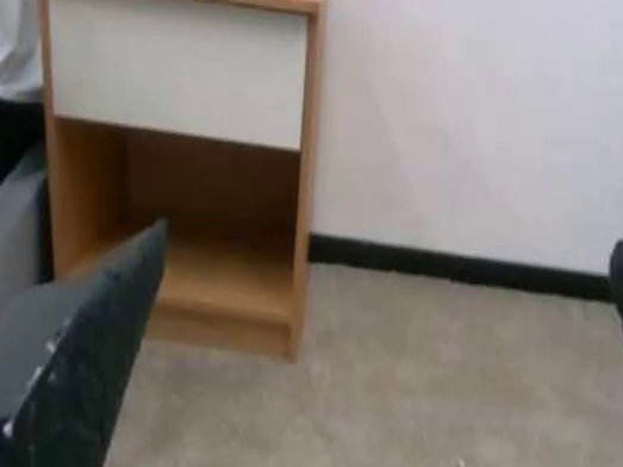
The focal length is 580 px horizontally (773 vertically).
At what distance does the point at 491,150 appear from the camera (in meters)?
1.184

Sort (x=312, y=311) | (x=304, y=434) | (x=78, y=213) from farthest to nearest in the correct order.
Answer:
(x=312, y=311) → (x=78, y=213) → (x=304, y=434)

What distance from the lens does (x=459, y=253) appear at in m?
1.241

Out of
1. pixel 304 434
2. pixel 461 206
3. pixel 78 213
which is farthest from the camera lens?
pixel 461 206

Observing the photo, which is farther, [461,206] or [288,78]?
[461,206]

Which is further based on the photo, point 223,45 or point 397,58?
point 397,58

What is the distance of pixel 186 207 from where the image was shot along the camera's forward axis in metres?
1.218

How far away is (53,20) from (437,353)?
0.732 m

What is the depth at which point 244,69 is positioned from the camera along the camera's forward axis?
0.839 meters

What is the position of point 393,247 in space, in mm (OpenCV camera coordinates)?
(180, 22, 1248)

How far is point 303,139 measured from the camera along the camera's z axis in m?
0.870

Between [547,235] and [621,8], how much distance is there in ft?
1.192

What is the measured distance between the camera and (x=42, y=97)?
93.7cm

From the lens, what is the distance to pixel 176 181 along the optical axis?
3.946 ft

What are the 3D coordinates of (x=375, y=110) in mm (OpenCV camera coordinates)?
(134, -188, 1184)

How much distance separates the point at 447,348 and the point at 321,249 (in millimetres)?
335

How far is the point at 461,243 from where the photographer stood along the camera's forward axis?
4.056 feet

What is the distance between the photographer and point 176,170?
1197 millimetres

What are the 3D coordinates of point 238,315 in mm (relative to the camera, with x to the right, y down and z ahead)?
(-116, 100, 950)

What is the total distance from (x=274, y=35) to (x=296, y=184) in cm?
38.7

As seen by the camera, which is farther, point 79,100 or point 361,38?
point 361,38

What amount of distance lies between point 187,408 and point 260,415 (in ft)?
0.348

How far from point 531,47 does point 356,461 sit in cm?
71.6
